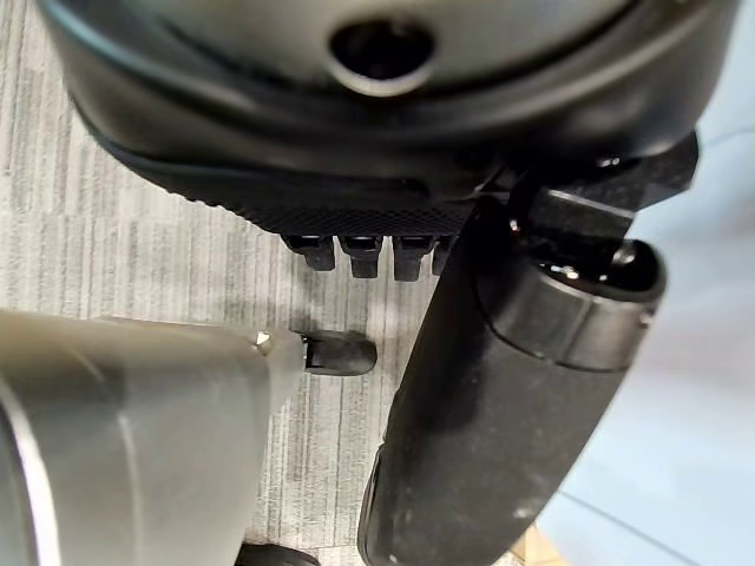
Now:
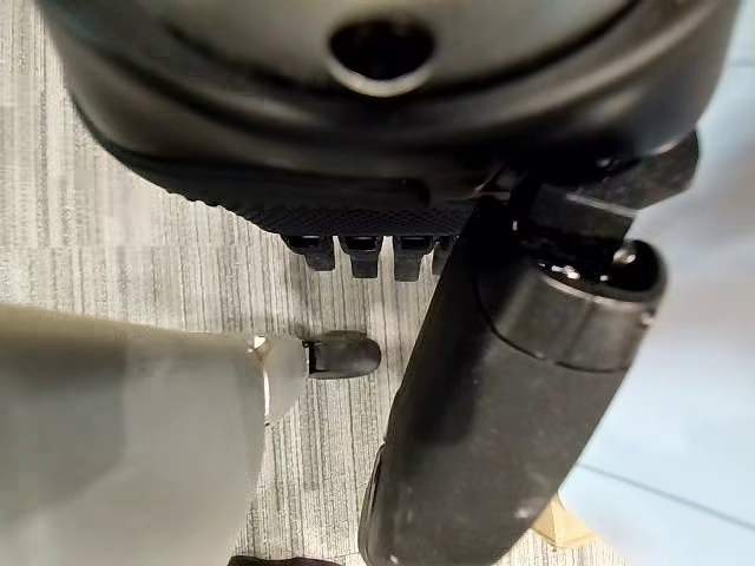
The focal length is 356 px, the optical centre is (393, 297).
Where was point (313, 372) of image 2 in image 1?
[309, 366]
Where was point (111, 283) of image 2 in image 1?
[120, 256]
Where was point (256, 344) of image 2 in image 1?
[259, 341]
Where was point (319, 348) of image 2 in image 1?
[317, 344]
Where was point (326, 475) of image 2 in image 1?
[309, 468]
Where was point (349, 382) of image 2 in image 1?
[343, 380]
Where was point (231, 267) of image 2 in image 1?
[240, 253]
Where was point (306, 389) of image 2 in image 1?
[299, 382]
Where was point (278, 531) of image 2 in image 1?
[257, 516]
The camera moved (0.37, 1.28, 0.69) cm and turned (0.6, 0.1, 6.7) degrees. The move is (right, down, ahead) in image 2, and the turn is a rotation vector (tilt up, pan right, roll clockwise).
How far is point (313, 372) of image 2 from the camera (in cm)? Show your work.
Same point in image 1: (309, 366)
Lens distortion: small
With the camera's turn undone = (309, 366) rotated by (-0.6, -0.1, -6.7) degrees = (317, 379)
Parallax in y = 379 − 372 = 7 px, too small to triangulate
Depth ≈ 52.7 cm
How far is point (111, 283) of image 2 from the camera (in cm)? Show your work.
Same point in image 1: (120, 256)
Lens distortion: small
With the camera's turn undone = (120, 256) rotated by (-0.6, -0.1, -6.7) degrees = (116, 292)
Parallax in y = 292 − 283 = 9 px, too small to triangulate
Depth ≈ 54.1 cm
